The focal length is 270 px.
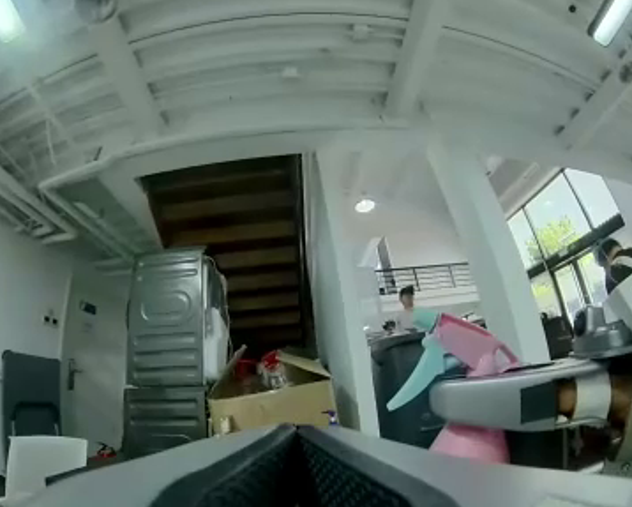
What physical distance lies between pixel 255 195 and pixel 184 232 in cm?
72.7

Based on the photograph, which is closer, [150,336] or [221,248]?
[150,336]

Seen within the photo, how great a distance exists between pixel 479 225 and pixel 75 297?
3.72 metres

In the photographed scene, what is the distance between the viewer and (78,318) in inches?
87.43

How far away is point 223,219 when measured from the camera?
2.24 metres

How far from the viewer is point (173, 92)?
149.7 cm

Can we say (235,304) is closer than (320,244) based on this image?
No

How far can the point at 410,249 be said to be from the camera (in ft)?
23.70

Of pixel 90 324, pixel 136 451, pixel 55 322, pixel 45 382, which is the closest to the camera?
pixel 136 451

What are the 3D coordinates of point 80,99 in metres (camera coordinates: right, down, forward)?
(-1.491, -1.088, 1.290)

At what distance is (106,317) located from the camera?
8.921ft

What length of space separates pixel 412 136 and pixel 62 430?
13.208 feet

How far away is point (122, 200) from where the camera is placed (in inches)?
74.80

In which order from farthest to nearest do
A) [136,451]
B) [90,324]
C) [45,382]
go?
[90,324] > [45,382] > [136,451]

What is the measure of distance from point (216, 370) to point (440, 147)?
2.05 m

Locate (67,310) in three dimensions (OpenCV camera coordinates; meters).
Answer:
(-2.605, 0.503, 2.090)

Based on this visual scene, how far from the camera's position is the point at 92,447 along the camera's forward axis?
1.84 m

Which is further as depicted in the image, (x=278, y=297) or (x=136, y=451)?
(x=278, y=297)

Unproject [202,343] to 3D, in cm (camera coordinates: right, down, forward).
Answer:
(-61.8, 48.0, 130.6)

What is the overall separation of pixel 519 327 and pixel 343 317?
956 millimetres

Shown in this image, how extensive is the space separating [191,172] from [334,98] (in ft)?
3.98

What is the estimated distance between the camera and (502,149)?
1848mm

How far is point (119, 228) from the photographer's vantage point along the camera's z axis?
2343 millimetres
